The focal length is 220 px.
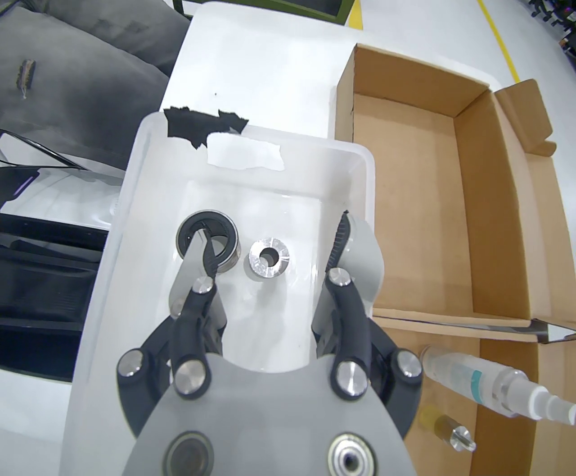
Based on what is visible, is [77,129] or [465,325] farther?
[77,129]

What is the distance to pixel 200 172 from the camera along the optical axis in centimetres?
25.3

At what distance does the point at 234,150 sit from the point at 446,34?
220.2 centimetres

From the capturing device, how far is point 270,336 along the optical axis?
0.772 feet

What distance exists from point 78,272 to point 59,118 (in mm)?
353

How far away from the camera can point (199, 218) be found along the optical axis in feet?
0.613

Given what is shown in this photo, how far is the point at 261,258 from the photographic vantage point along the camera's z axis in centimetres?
21.3

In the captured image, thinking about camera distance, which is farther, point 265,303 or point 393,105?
point 393,105

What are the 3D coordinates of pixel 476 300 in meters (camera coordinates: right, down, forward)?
(0.258, 0.093, 0.263)

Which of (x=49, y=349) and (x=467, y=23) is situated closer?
(x=49, y=349)

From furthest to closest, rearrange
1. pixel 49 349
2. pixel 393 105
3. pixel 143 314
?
pixel 49 349
pixel 393 105
pixel 143 314

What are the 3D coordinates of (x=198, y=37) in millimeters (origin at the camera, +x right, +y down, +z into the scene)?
(-127, -300, 318)

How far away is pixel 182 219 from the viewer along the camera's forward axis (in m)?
0.251

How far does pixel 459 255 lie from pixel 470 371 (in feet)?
0.499

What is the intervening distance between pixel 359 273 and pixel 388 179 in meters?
0.246

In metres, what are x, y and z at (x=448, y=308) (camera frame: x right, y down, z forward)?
(0.216, 0.101, 0.261)

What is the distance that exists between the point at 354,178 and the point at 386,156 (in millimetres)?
139

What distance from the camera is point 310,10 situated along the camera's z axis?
0.558 meters

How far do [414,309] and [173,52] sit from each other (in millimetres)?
616

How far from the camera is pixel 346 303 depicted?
7.7 cm

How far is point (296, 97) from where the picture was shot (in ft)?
1.023

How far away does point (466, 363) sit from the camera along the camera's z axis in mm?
191

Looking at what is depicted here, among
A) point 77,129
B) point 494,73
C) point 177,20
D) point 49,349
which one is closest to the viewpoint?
point 77,129
